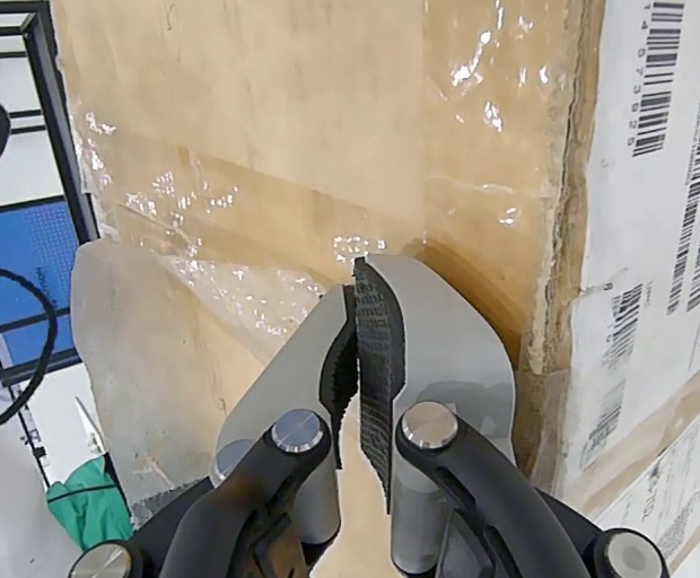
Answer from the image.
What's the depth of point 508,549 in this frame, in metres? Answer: Roughly 0.064 m.
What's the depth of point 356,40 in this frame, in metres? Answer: Roughly 0.098 m.
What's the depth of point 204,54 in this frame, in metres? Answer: Roughly 0.152 m.
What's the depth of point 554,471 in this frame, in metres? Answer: Roughly 0.098 m.
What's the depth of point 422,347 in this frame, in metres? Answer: Roughly 0.086 m.
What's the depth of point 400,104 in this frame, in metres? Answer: Roughly 0.094 m.
